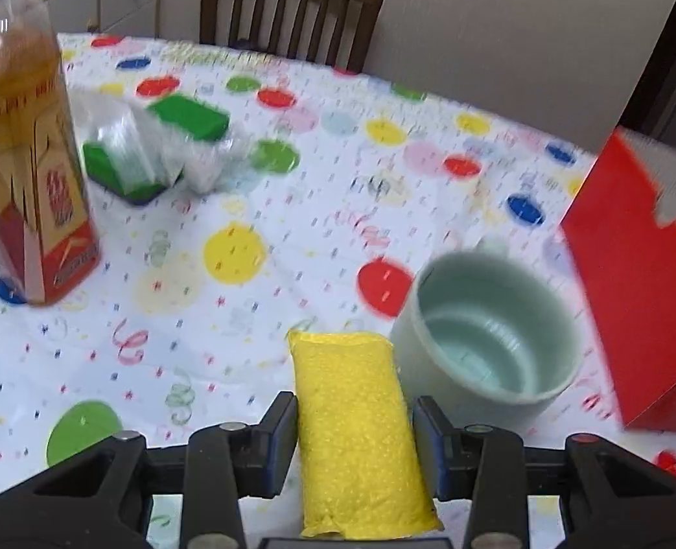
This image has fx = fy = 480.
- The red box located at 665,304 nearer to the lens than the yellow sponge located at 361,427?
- no
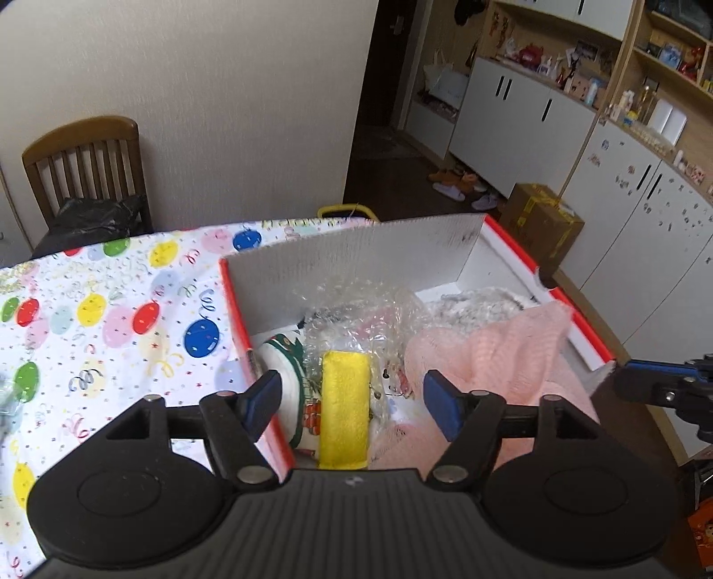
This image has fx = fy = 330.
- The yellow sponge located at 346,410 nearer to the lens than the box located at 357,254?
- yes
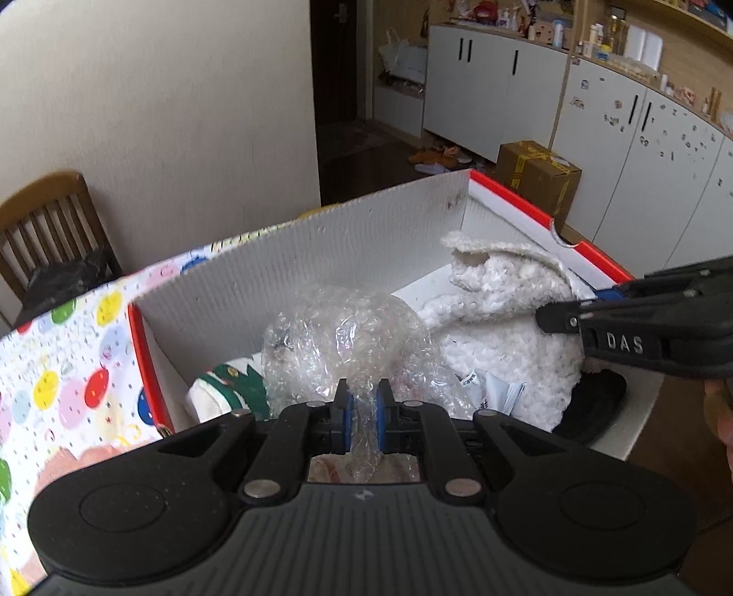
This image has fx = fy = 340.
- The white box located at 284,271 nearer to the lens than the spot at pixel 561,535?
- no
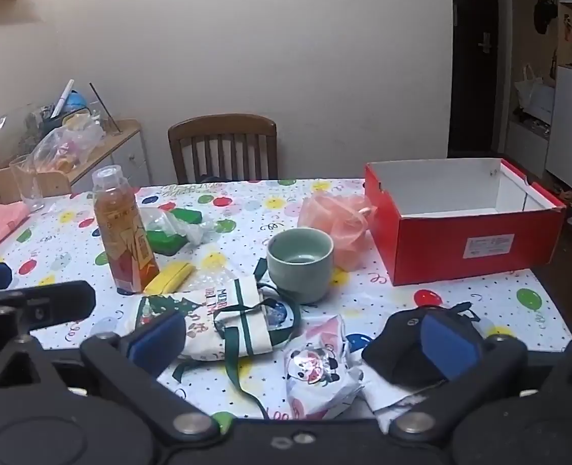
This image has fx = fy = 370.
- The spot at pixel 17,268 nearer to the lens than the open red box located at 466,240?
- no
